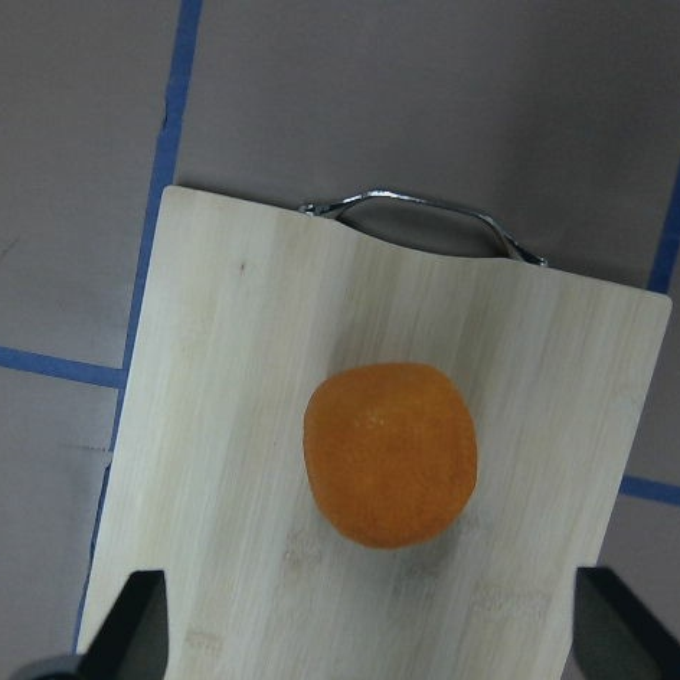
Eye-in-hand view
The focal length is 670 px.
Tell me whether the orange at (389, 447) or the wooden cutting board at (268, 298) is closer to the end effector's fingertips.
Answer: the orange
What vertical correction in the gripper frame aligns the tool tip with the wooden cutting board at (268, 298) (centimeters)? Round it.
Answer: up by 7 centimetres
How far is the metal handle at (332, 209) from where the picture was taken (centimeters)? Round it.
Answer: ~29 centimetres
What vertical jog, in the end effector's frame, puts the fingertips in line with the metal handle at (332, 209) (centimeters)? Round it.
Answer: up by 10 centimetres
